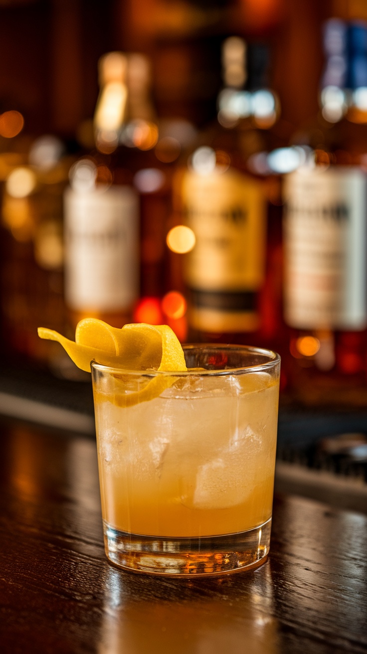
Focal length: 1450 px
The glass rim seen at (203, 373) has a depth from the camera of 64 cm.
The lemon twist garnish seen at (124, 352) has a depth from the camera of 67 cm.
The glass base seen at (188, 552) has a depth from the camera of 66 cm.
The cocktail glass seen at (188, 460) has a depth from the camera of 65 cm.
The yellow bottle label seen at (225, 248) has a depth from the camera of 123 cm.
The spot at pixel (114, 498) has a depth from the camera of 67 cm.
